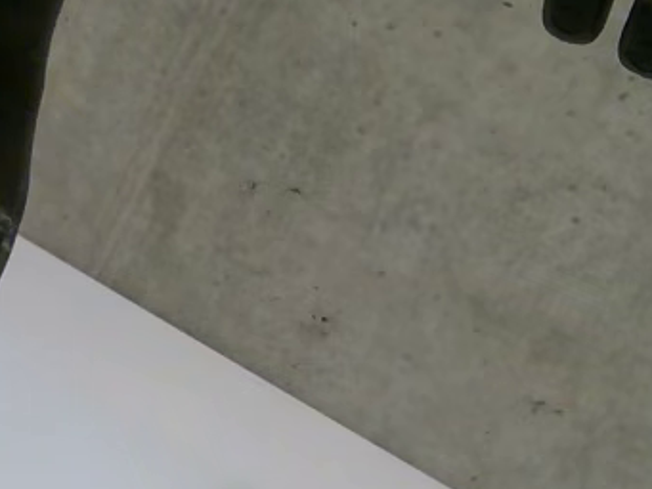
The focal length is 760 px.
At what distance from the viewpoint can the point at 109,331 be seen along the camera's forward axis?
635mm

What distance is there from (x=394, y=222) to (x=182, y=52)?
9.53 inches

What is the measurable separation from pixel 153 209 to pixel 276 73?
16.9cm

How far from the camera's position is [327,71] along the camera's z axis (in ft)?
2.133

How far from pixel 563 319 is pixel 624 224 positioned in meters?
0.096

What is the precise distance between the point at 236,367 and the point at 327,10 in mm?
326

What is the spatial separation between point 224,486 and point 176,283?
23.7 cm

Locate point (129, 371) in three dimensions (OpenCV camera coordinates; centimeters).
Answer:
(-15.2, 9.9, 59.1)

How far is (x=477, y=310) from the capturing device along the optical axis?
0.653 metres

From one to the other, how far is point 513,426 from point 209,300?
29.7 cm

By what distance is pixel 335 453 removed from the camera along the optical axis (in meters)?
0.635

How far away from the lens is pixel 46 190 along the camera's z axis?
0.719 metres

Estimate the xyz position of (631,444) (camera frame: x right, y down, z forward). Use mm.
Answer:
(265, 173, 642)

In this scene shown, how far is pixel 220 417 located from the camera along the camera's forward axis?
0.596 meters

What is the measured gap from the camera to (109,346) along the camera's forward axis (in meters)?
0.612

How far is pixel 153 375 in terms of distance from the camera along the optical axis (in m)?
0.603

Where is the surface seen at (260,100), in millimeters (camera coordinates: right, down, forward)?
(-57, -127, 665)

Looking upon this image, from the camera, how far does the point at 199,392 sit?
61.8 centimetres
